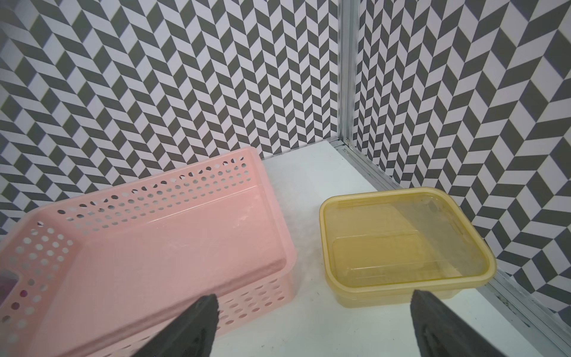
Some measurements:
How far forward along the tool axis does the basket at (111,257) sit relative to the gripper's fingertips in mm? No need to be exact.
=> 173 millimetres.
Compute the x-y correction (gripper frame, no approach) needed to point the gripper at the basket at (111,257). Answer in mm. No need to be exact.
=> Left 296 millimetres, then down 155 millimetres.
